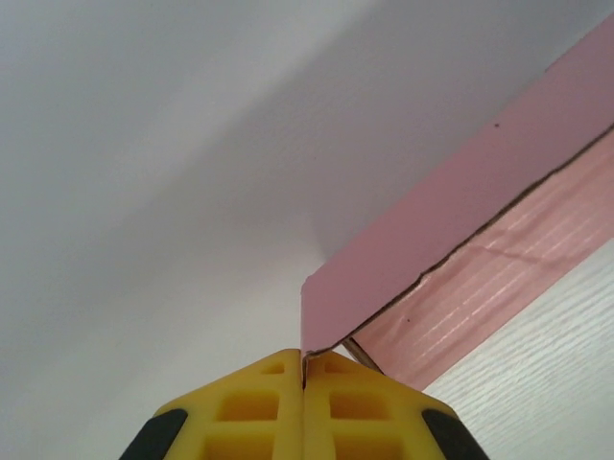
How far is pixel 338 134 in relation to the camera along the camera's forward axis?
0.681ft

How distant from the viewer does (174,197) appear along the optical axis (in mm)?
218

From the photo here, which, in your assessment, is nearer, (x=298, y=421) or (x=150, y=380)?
(x=298, y=421)

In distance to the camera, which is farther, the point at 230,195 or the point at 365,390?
the point at 230,195

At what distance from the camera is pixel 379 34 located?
0.675 ft

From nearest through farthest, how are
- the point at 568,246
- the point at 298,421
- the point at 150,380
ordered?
1. the point at 298,421
2. the point at 568,246
3. the point at 150,380

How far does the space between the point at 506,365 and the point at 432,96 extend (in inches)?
5.71

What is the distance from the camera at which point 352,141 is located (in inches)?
8.14

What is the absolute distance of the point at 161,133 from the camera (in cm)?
22.0

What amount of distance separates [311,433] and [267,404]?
15mm

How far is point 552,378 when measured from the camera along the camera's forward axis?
18.6 cm

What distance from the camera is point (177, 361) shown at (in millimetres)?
215

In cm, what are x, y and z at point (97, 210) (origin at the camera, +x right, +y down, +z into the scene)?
(-12.4, -1.2, 22.4)

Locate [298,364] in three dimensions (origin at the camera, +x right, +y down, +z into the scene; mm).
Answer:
(-1, 29, 82)

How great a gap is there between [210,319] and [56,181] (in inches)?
5.02

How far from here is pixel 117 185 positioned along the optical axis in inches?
8.76

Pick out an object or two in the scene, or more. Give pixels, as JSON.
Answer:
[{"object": "paper box", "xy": [451, 230]}]
